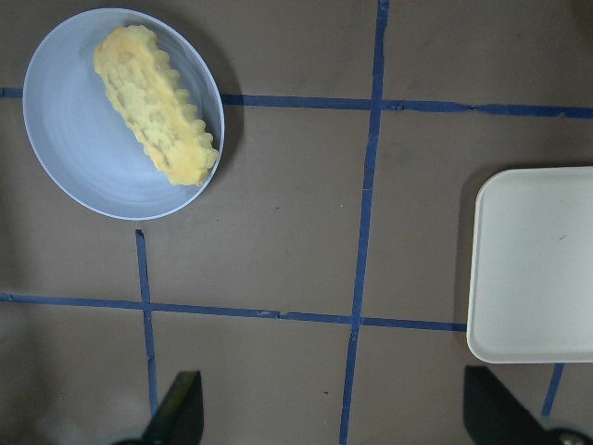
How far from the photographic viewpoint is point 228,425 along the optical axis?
552 millimetres

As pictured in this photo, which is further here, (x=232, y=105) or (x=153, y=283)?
(x=153, y=283)

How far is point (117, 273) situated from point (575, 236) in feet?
1.635

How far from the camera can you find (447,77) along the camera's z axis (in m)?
0.404

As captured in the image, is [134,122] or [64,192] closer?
[134,122]

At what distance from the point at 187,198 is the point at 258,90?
12.8 cm

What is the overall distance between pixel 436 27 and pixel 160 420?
1.299 ft

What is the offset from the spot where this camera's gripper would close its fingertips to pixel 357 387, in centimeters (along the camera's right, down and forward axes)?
(5.9, 14.2, 36.0)

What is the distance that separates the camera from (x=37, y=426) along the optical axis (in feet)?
1.895

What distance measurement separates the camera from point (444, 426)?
1.734 ft

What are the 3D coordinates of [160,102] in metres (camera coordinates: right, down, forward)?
(-0.121, -0.106, 0.380)

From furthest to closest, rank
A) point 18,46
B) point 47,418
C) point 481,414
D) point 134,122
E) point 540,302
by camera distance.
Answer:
point 47,418 > point 540,302 > point 18,46 > point 134,122 > point 481,414

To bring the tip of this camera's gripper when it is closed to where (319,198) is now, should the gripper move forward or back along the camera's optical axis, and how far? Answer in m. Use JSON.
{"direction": "forward", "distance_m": 0.290}

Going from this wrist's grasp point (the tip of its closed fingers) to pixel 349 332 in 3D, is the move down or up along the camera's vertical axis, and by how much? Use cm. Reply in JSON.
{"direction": "down", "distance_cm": 6.9}

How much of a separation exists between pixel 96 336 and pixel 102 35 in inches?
13.52

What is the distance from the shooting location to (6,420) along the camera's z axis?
57.8cm

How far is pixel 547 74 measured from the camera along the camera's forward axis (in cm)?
39.7

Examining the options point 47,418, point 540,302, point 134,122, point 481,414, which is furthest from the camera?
point 47,418

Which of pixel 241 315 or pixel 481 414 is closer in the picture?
pixel 481 414

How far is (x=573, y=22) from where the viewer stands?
38.2 centimetres

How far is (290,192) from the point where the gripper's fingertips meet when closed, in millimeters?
304

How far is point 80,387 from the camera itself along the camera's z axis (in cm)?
55.1

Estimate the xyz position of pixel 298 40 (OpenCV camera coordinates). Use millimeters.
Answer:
(0, -171, 404)

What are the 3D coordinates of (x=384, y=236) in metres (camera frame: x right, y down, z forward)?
(0.092, 0.015, 0.458)

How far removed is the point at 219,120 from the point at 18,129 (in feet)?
0.729

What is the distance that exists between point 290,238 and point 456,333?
0.217m

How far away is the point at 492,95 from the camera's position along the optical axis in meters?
0.406
